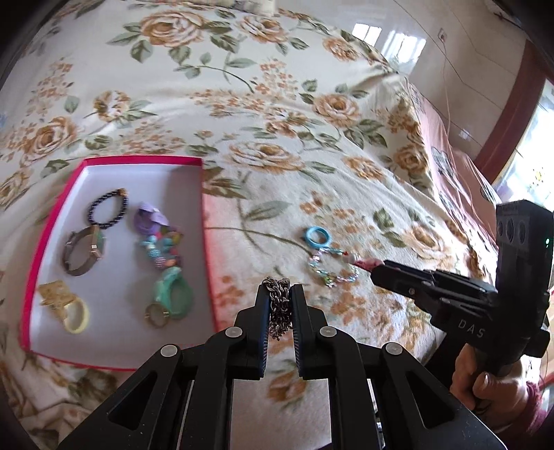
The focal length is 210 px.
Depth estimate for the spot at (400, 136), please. 0.628 m
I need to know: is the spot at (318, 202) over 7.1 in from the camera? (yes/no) Yes
